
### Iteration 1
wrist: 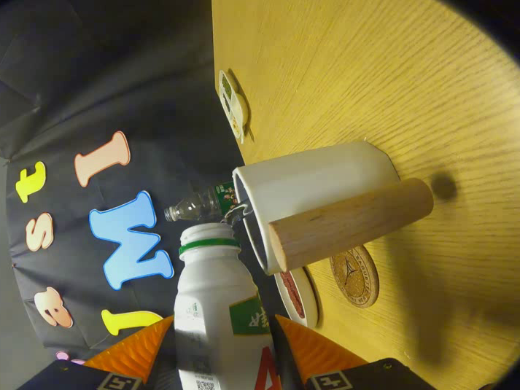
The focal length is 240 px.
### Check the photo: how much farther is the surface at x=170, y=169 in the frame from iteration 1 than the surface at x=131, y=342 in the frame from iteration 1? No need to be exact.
Something like 77 centimeters.


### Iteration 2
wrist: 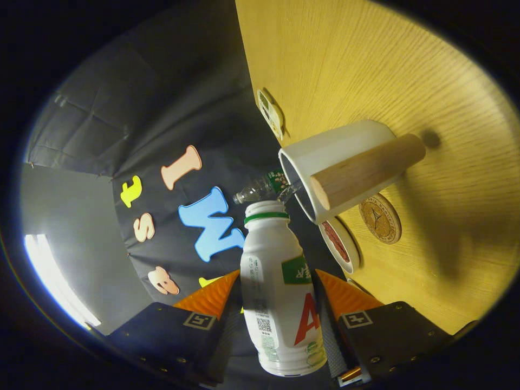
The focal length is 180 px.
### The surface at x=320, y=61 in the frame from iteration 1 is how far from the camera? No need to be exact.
It's roughly 15 centimeters from the lens.

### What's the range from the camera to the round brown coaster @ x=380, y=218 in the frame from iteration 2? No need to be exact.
Estimated at 17 centimeters.

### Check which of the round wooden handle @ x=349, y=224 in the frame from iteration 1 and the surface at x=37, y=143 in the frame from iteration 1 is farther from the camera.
The surface at x=37, y=143 in the frame from iteration 1, I'd say.

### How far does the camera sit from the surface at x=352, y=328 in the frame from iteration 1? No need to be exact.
Its depth is about 22 centimeters.

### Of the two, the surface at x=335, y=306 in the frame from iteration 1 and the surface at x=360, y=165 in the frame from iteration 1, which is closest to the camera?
The surface at x=360, y=165 in the frame from iteration 1.

